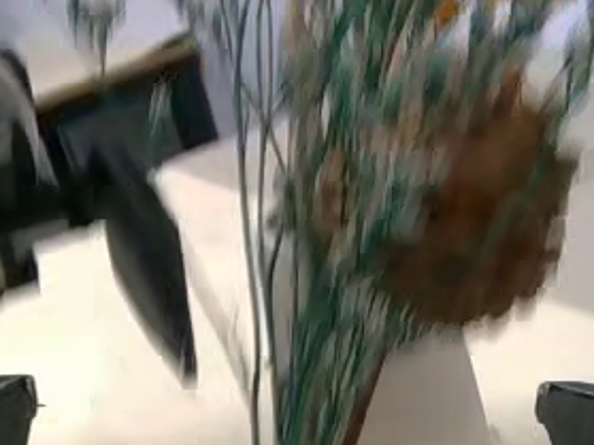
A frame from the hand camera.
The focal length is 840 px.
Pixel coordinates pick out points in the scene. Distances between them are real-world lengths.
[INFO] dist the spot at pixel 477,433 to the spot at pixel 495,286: 0.13 m
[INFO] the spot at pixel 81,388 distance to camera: 0.47 m
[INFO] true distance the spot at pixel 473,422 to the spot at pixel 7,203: 0.17 m
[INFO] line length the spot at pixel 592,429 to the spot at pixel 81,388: 0.41 m
